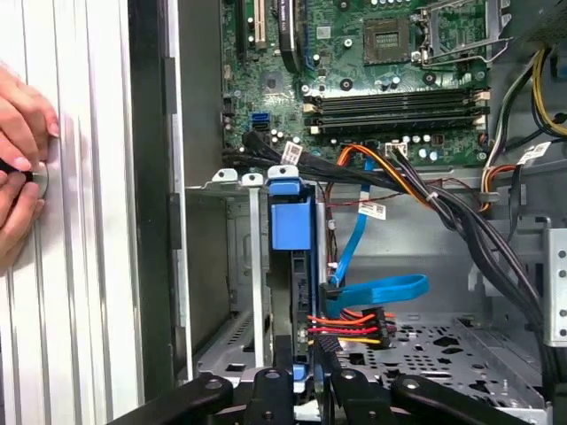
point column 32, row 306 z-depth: 41.1 centimeters
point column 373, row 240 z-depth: 35.2 centimeters
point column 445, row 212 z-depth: 26.5 centimeters
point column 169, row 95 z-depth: 19.7 centimeters
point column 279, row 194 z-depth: 20.0 centimeters
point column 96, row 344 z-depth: 39.9 centimeters
